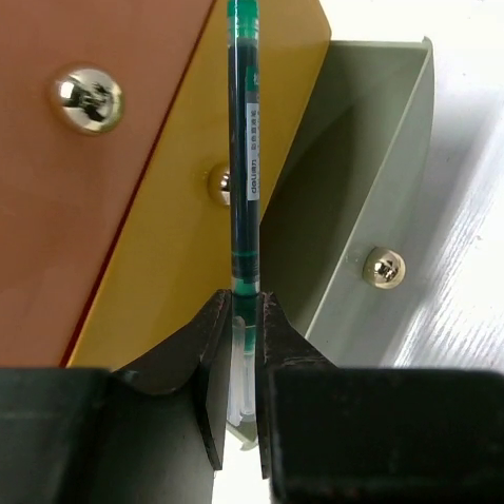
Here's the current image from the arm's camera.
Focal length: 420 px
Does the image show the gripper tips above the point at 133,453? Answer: Yes.
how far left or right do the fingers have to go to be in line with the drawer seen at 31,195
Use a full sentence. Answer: The left/right displacement of the drawer seen at 31,195 relative to the tool tip is 6.8 cm left.
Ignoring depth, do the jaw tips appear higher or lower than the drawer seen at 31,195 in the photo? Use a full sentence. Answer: The jaw tips are lower in the photo.
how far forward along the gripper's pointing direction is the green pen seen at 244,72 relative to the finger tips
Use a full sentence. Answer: Along the tool axis, the green pen sits beyond the tool tip by 3.7 cm.
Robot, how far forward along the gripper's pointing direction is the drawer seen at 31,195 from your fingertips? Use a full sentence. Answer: Counting only the direction the gripper points, the drawer seen at 31,195 is ahead of the jaw tips by 1.6 cm.
